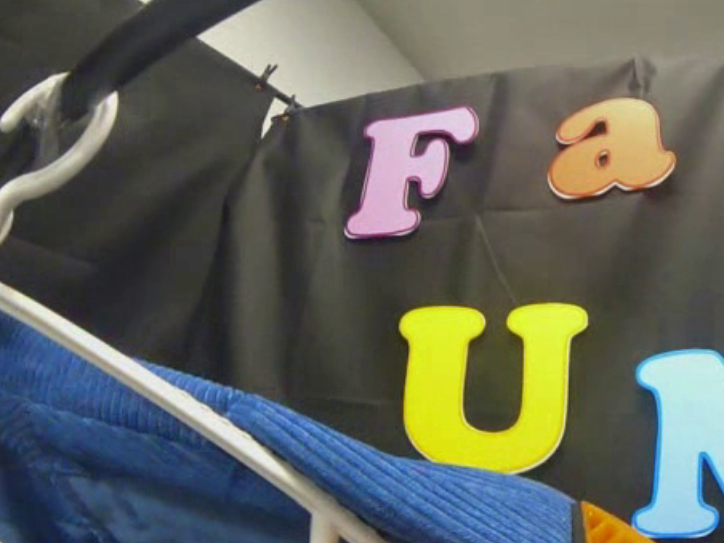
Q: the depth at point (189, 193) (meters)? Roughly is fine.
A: About 1.20 meters from the camera.
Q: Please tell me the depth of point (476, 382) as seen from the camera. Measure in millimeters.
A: Depth: 817 millimeters.
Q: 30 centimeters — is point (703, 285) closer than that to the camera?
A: no
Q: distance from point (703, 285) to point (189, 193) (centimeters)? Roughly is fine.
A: About 112 centimeters.
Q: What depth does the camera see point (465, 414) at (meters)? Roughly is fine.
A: Roughly 0.80 meters from the viewpoint.
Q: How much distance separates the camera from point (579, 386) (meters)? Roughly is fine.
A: 0.72 meters, roughly.
